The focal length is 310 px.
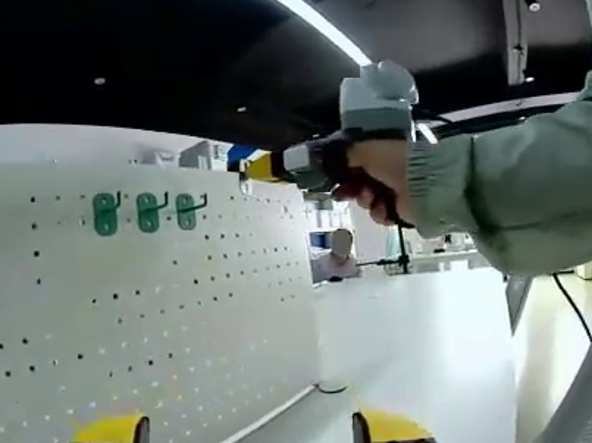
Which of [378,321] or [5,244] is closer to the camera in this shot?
[5,244]

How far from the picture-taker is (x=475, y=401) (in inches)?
13.69

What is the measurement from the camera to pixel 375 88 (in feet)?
0.842

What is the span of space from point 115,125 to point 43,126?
79.8 centimetres

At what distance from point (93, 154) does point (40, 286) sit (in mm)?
2873

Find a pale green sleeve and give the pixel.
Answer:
(536, 163)

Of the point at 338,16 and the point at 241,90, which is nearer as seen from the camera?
the point at 338,16

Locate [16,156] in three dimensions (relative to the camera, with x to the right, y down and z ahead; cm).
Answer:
(-231.3, -69.9, 182.5)

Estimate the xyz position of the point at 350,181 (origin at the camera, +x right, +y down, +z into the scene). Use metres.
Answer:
(0.052, -0.039, 0.290)

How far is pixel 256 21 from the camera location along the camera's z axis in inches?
86.87

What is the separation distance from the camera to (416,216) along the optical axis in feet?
0.793

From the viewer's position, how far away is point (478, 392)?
14.52 inches

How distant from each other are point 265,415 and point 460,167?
41.3cm

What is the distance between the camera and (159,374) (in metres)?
0.280

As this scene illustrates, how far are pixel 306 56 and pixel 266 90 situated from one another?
0.627 metres

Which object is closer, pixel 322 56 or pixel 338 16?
pixel 338 16

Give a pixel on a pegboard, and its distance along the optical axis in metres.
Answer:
(37, 339), 0.187 metres

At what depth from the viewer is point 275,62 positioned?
2818 millimetres

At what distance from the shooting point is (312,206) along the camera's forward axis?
4.582 m
